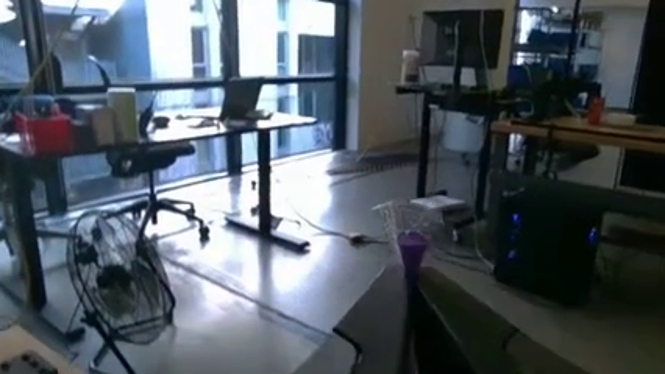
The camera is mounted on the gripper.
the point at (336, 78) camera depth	5.32 m
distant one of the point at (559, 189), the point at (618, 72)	the point at (618, 72)
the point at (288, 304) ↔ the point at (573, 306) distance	1.50 m
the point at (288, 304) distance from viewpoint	2.53 m
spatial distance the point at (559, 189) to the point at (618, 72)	1.71 m
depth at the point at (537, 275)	2.77 m
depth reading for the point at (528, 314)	2.51 m
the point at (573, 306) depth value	2.58 m
